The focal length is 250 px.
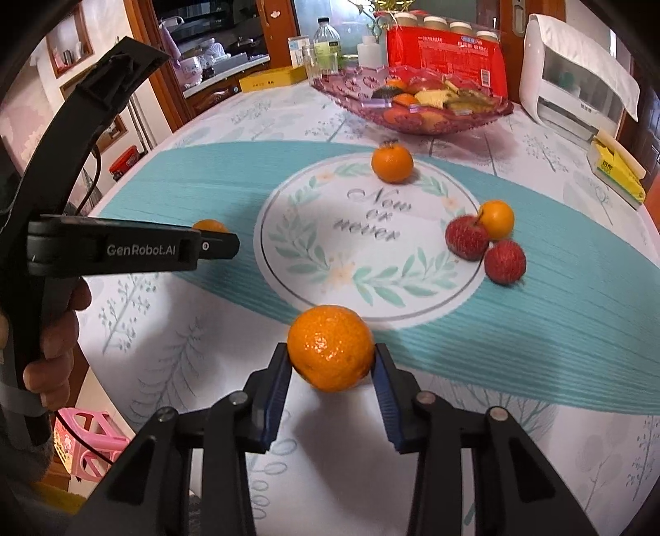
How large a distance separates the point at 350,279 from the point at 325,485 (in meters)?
0.13

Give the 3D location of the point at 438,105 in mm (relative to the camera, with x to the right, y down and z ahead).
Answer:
(124, -206, 219)

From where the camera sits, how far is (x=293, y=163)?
26.4cm

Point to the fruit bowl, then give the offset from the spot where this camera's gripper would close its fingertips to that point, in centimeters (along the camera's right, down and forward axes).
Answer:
[413,108], offset (7.5, -19.9, 5.5)

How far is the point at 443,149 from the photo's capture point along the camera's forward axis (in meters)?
0.26

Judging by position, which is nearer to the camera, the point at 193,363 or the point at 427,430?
the point at 427,430

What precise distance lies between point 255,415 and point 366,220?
0.554 ft

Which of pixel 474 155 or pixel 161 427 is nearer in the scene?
pixel 161 427

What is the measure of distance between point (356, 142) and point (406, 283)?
0.21 m

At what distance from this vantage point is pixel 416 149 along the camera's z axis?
0.847 ft

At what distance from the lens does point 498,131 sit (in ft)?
0.95

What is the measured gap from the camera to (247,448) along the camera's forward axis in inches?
2.55

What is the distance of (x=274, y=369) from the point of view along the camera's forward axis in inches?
3.81

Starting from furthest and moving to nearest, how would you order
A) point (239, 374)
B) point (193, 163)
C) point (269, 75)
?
1. point (269, 75)
2. point (193, 163)
3. point (239, 374)

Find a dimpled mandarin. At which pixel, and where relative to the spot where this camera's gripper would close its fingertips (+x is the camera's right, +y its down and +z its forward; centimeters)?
[331,347], offset (-0.1, -1.1, -3.0)

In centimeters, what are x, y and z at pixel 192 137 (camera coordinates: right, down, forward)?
(-28.6, -30.2, 39.9)

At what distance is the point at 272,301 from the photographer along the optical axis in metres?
0.17

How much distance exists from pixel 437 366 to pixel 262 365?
10.6 centimetres

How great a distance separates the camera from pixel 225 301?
175 millimetres
